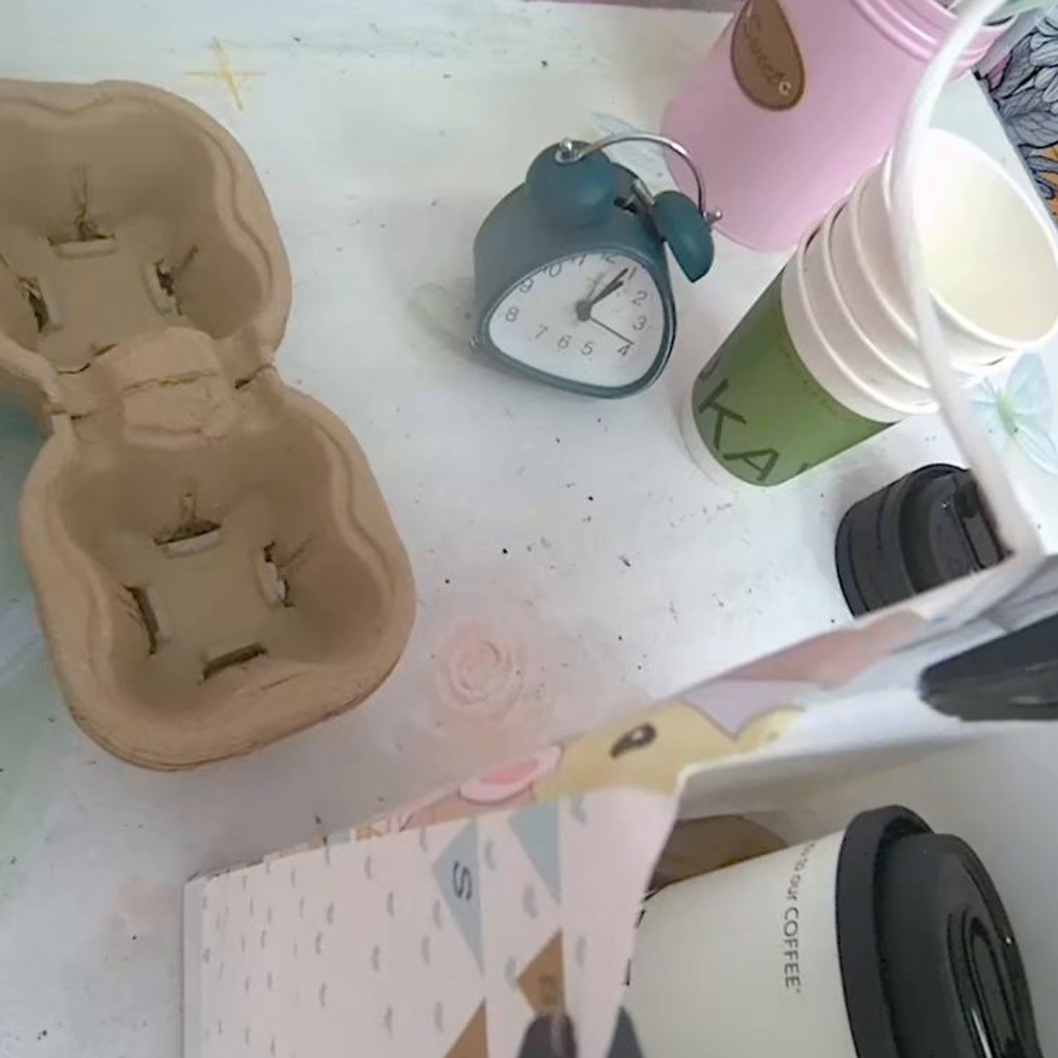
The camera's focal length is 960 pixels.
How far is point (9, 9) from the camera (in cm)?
38.4
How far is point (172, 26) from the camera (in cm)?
41.6
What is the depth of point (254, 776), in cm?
32.5
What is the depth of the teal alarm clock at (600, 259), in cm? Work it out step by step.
Physical span ≈ 8.0 cm
Opposite edges: (493, 210), (672, 292)
Span in the image = sqrt((672 - 493)^2 + (292 - 210)^2) = 197 px
Distance from the camera = focal length * physical span / span in the image = 960 * 8.0 / 197 = 39.0 cm
